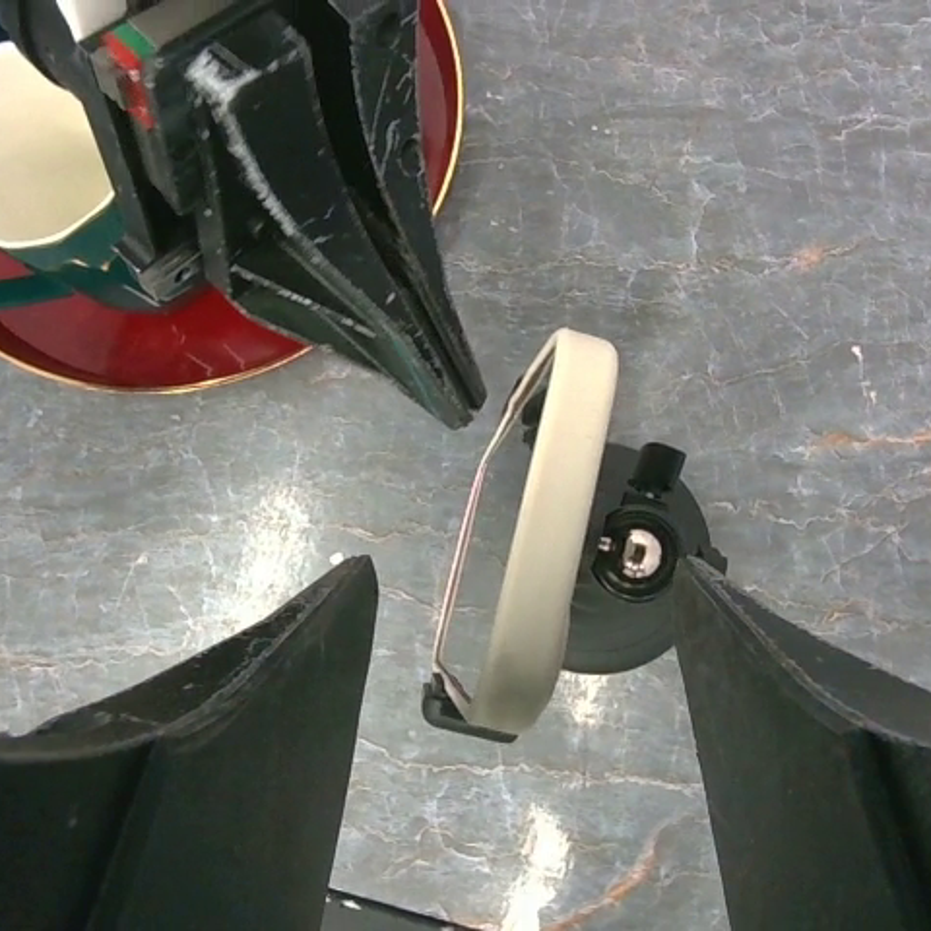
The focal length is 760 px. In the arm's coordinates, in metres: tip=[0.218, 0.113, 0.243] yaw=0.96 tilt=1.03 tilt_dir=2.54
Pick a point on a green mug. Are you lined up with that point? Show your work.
Green mug: at (14, 179)
Going straight down, the gripper lands at: (524, 573)
Offset right in the image ≈ -0.195 m
Offset up in the image ≈ 0.150 m
Image right, in the arm's axes = (cos(yaw), sin(yaw)) = (cos(0.96), sin(0.96)) = (0.574, 0.819)
Image up, in the arm's axes = (-sin(yaw), cos(yaw)) = (-0.819, 0.574)
Move = offset right × image right + offset up × image up = -0.195 × (0.574, 0.819) + 0.150 × (-0.819, 0.574) = (-0.235, -0.074) m
Target = tip + move = (0.218, 0.113) + (-0.235, -0.074) = (-0.017, 0.039) m
Length of the move = √((-0.235)² + (-0.074)²) = 0.246 m
Lined up (within 0.02 m)? 0.246 ≥ 0.02, so no
